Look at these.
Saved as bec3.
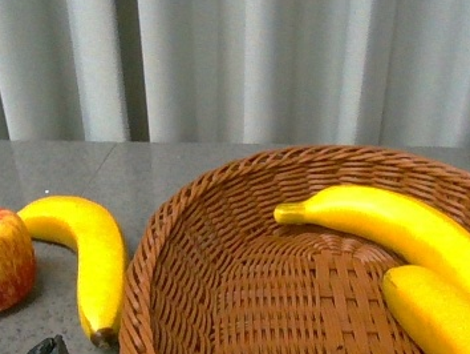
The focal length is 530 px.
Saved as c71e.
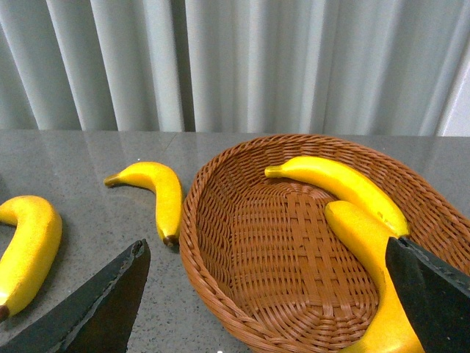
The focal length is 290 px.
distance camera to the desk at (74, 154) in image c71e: 54 centimeters
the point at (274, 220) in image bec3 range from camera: 42 centimeters
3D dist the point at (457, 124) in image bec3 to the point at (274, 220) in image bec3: 34 centimeters
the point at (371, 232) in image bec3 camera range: 39 centimeters
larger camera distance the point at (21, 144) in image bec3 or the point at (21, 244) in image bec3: the point at (21, 144) in image bec3
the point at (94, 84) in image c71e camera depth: 62 centimeters
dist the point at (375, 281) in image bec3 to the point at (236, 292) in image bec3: 10 centimeters
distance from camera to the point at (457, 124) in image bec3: 64 centimeters
